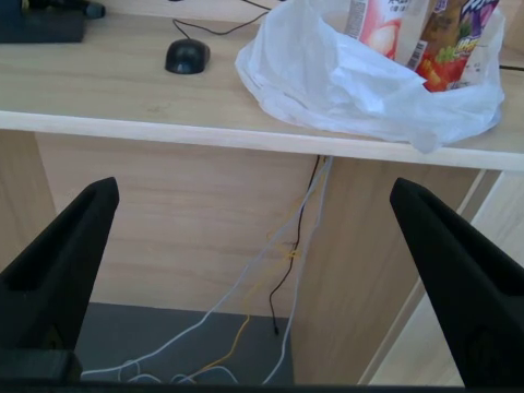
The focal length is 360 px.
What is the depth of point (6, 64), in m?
0.463
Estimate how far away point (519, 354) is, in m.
0.073
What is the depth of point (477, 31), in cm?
36.7
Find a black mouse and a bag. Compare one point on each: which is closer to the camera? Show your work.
Black mouse: pixel (189, 50), depth ≈ 46.6 cm
Bag: pixel (322, 82), depth ≈ 30.4 cm
Comparison: 30.4 < 46.6
Answer: bag
